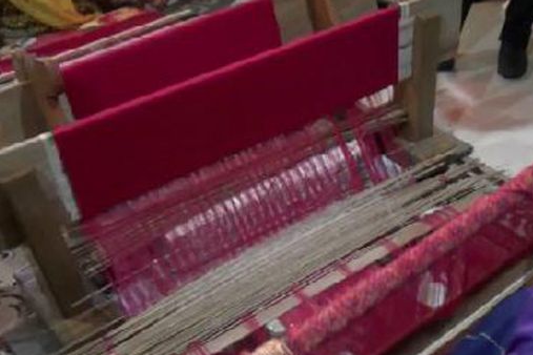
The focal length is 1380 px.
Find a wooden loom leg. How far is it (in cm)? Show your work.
Position in the image: (422, 79)
Edge pixels: (415, 140), (429, 16)
Span in pixels = sqrt((429 - 415)**2 + (140 - 16)**2) = 125 px
Actual span ~ 28.1 cm
Depth = focal length * actual span / span in pixels = 1380 * 28.1 / 125 = 310.2 cm
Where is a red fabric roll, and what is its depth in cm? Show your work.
Position in the image: (225, 111)
Edge pixels: (70, 174), (395, 42)
Span in pixels = sqrt((395 - 70)**2 + (174 - 42)**2) = 351 px
Actual span ~ 68.5 cm
Depth = focal length * actual span / span in pixels = 1380 * 68.5 / 351 = 269.3 cm
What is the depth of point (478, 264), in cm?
276.0
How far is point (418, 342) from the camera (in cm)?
271.6
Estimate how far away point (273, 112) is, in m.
2.788
